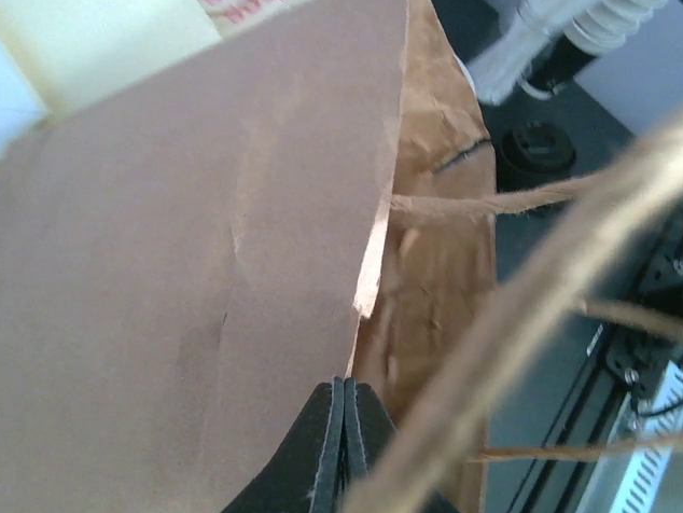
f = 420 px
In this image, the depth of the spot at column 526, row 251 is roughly 495 mm.
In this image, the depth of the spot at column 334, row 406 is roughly 79 mm.
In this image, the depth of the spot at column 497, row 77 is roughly 520 mm.
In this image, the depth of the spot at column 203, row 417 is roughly 144 mm.
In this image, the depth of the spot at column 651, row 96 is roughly 614 mm.
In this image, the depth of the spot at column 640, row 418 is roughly 454 mm.
